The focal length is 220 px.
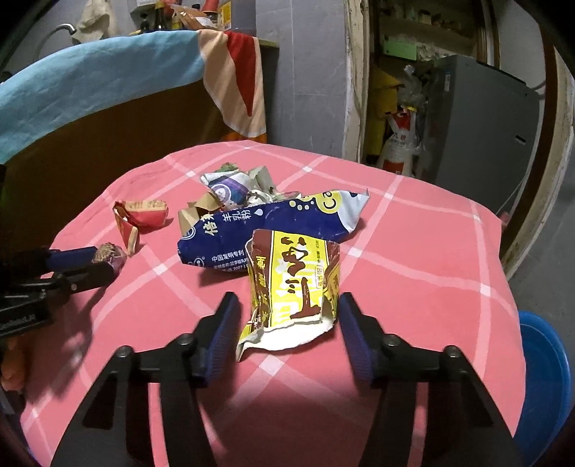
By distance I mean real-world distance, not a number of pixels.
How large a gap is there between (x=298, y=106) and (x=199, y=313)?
0.647 metres

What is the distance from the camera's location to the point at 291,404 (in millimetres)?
79

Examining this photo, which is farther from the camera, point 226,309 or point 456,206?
point 456,206

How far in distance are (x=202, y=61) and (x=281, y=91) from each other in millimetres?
331

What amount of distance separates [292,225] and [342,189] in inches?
4.17

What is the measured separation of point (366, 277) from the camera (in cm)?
14.0

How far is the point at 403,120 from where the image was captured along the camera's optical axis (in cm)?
113.4

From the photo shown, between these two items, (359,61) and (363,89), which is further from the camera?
(363,89)

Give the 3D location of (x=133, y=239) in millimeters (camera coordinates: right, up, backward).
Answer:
(-125, 0, -151)

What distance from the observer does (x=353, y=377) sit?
87 mm

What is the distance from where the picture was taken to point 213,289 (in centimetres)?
13.2

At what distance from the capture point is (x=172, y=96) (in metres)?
0.287

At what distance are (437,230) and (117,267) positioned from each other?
0.903ft

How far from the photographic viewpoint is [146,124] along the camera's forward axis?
27.2 centimetres

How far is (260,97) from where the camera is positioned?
1.522 ft

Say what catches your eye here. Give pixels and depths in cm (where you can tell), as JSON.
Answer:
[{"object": "blue bin", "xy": [542, 363]}, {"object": "yellow wrapper", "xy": [295, 287], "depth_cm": 10.8}, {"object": "blue pouch", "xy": [233, 237], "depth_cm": 13.6}]

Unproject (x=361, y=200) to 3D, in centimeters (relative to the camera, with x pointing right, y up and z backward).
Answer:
(5.9, 3.0, -16.4)

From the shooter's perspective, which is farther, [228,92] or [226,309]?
[228,92]
